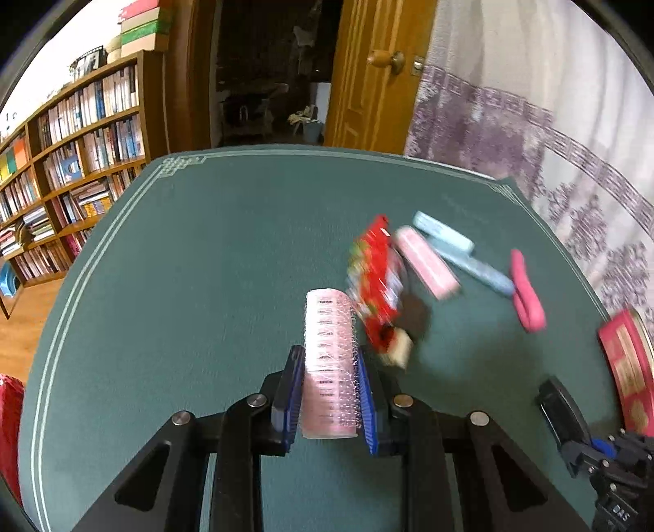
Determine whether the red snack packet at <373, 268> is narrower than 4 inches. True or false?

true

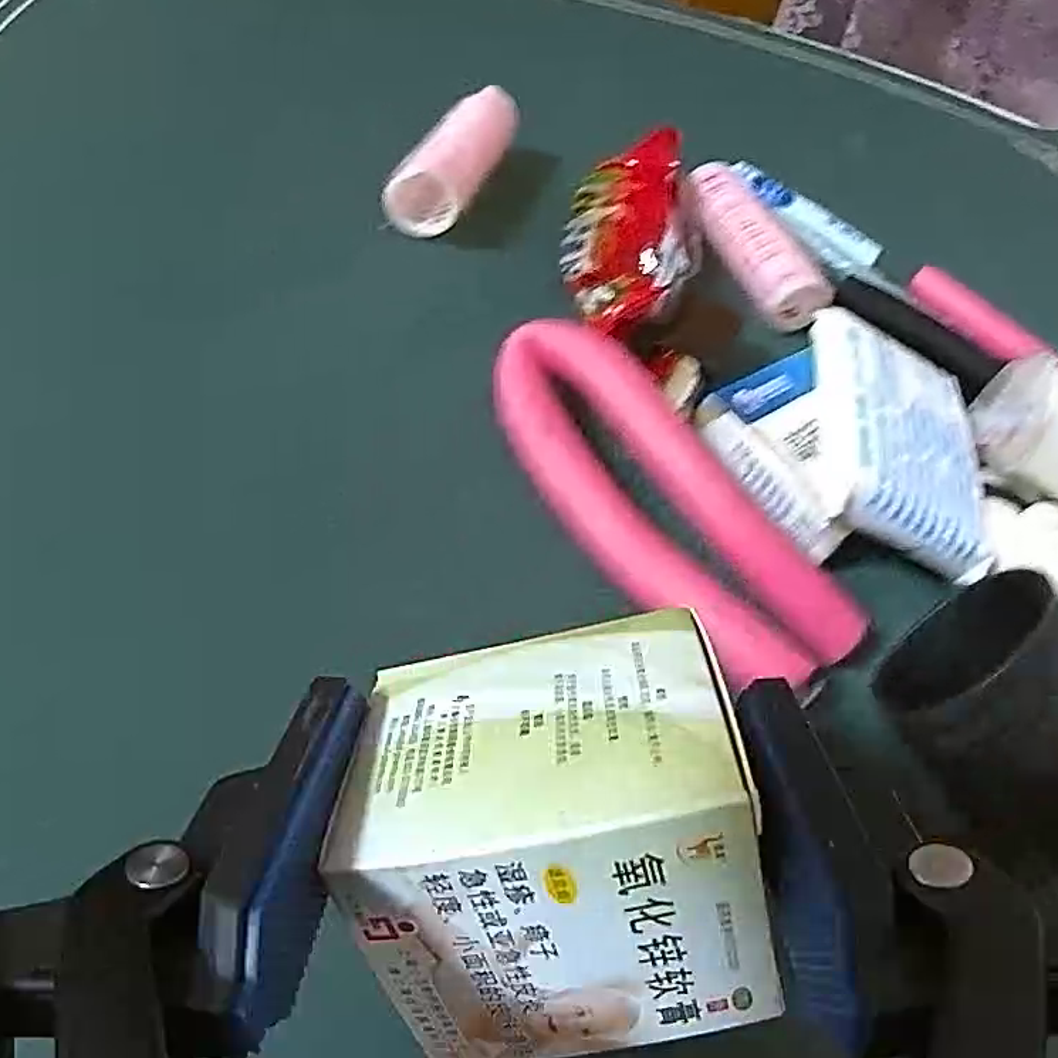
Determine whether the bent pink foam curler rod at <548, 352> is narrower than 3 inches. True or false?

true

